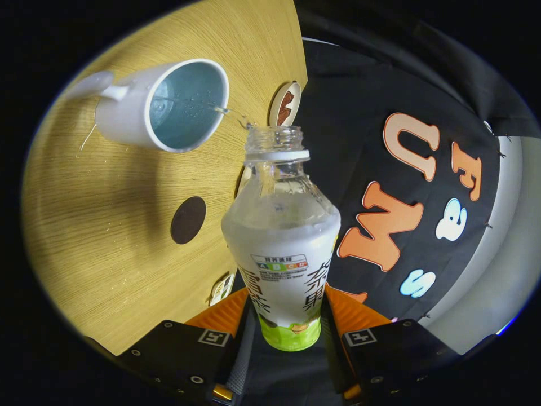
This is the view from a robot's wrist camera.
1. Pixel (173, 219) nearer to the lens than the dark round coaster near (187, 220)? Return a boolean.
True
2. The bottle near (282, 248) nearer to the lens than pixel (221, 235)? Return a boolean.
True
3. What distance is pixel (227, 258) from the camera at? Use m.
It's 0.694 metres away.
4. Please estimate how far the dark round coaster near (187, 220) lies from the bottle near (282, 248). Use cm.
The distance is about 33.1 centimetres.
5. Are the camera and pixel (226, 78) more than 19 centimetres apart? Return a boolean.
False
